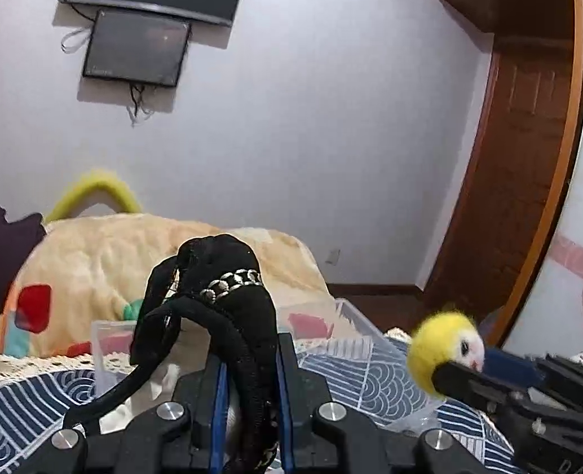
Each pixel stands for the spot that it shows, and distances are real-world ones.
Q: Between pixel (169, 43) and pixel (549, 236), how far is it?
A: 166.8 centimetres.
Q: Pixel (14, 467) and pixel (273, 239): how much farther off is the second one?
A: 78.8 centimetres.
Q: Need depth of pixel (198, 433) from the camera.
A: 7.1 centimetres.
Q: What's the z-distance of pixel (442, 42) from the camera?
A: 180.7 centimetres.
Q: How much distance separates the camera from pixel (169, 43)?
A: 115.6 centimetres.
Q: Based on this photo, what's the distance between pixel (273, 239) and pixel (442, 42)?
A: 183.3 centimetres.
